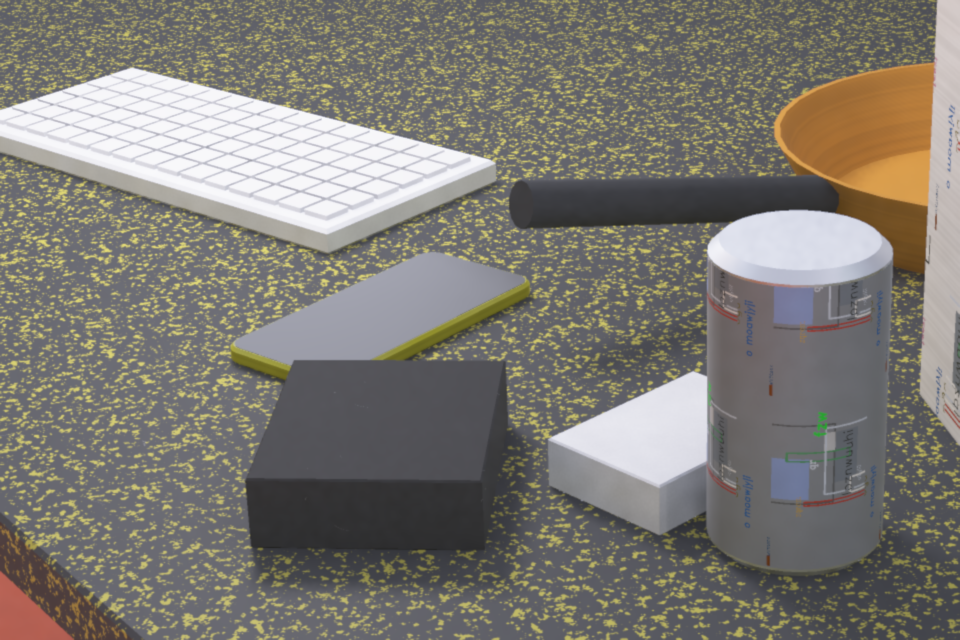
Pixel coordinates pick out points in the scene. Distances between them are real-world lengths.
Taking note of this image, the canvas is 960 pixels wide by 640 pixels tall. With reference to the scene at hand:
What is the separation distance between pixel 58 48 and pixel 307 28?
16.7 centimetres

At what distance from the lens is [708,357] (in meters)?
0.82

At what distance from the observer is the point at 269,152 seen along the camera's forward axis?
1.23 m

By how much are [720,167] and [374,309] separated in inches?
10.68

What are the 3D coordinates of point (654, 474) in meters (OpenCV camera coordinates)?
(0.067, 0.059, 0.857)

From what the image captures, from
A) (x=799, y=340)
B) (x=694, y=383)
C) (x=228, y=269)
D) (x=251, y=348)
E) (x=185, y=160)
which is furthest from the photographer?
(x=185, y=160)

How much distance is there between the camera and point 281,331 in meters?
1.03

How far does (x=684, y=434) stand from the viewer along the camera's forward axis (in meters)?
0.89

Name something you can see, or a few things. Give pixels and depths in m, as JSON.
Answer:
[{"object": "keyboard", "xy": [239, 158], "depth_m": 1.227}, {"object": "box", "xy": [380, 456], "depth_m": 0.862}]

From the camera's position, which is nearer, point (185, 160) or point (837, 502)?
point (837, 502)

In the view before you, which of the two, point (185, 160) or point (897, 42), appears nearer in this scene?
point (185, 160)

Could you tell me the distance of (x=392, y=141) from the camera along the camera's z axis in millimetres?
1244

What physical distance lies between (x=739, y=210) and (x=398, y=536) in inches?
11.34

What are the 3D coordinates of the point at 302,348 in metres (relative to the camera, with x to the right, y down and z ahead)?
(-0.080, 0.013, 1.012)

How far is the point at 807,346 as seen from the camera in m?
0.79

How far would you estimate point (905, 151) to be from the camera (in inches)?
48.49

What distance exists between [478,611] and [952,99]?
0.28m

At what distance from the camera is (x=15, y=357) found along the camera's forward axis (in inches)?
40.74
